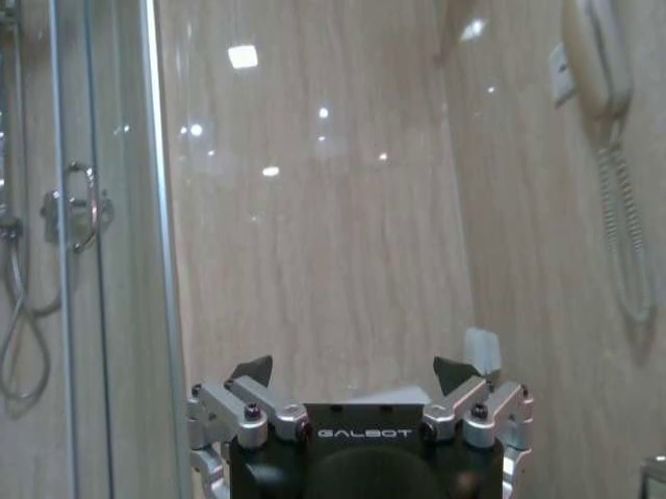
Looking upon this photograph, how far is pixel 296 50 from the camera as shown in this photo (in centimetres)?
131.7

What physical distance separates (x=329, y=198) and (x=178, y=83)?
647 mm

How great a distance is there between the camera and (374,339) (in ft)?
4.04

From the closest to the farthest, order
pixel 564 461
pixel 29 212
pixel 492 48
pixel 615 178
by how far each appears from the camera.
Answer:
pixel 615 178, pixel 564 461, pixel 492 48, pixel 29 212

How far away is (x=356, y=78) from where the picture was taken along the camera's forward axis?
4.374 feet

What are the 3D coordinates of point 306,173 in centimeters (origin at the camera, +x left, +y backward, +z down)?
(10.4, -127.9, -22.0)

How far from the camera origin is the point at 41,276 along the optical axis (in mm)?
1149

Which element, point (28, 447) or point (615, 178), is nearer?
point (615, 178)

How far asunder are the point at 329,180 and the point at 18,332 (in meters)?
1.13

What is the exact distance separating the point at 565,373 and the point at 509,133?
1.687ft

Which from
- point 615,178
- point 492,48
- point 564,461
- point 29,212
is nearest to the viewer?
point 615,178

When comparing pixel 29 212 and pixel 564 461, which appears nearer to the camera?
pixel 564 461

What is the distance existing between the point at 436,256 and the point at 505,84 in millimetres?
501

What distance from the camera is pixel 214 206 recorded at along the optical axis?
1233 mm

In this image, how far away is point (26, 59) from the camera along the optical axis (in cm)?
120.7

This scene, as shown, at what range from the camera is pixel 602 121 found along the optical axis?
2.115ft

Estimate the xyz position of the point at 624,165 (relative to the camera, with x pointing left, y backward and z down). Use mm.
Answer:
(-556, -635, -120)

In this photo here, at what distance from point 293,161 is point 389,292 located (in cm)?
51.6

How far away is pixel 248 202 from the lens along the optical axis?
1.25 m

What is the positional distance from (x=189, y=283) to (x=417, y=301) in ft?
2.73

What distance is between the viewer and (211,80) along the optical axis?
127.4 centimetres

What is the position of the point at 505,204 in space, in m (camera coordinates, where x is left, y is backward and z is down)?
(-0.526, -1.027, -0.105)
